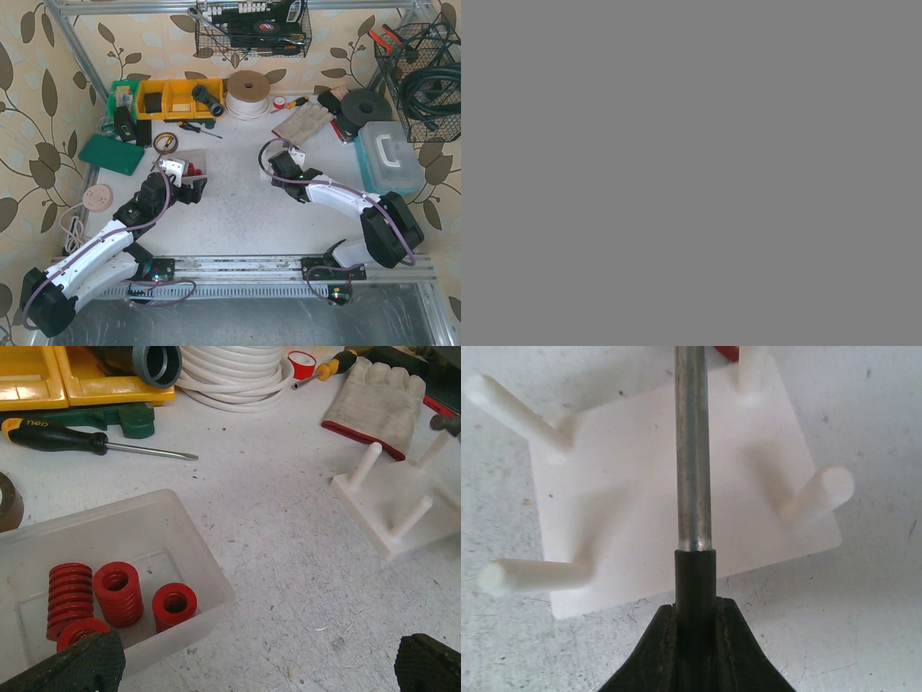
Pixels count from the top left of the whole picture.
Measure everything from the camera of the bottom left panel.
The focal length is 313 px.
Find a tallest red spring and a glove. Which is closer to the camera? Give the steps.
Tallest red spring: pixel (69, 598), depth ≈ 21.9 cm
Glove: pixel (380, 398), depth ≈ 51.5 cm
Depths: 21.9 < 51.5
Closer to the camera: tallest red spring
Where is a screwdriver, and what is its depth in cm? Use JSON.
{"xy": [96, 442], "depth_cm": 33.0}
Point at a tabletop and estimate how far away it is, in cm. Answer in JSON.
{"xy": [280, 562], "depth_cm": 31.0}
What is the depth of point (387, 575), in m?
0.327
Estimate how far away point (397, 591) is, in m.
0.318
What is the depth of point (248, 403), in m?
0.447
